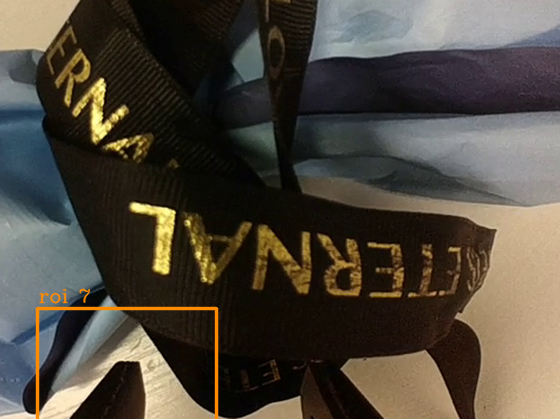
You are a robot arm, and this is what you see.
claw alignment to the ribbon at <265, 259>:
right by 0.4cm, then up by 5.2cm
